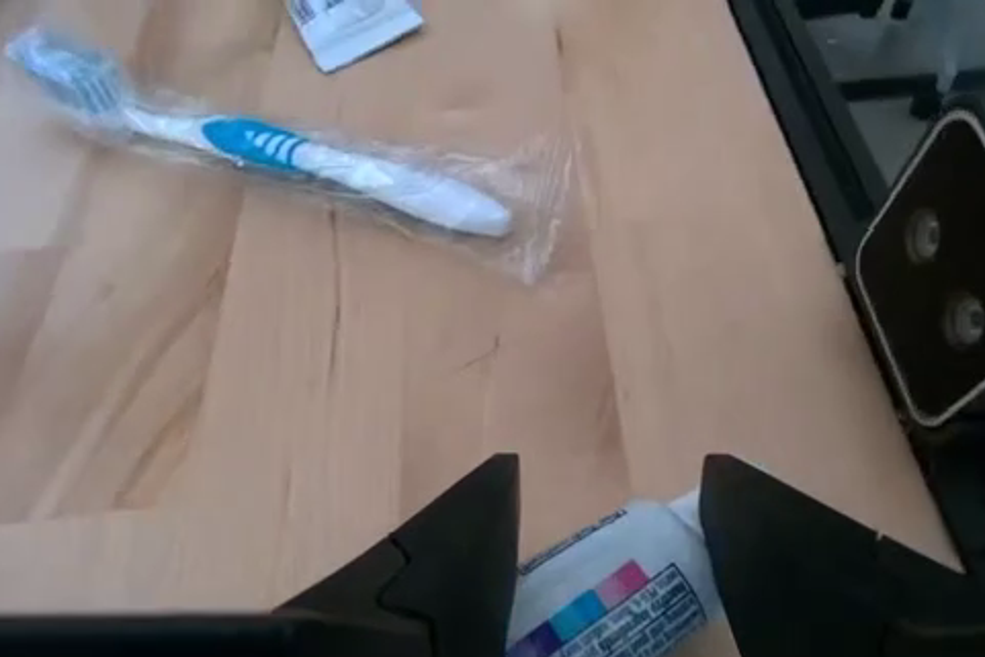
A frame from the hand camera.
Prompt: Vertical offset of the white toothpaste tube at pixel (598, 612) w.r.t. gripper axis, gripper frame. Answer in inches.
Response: 0.6 inches down.

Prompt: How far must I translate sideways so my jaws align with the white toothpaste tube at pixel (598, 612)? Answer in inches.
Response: Something like 0.1 inches left.

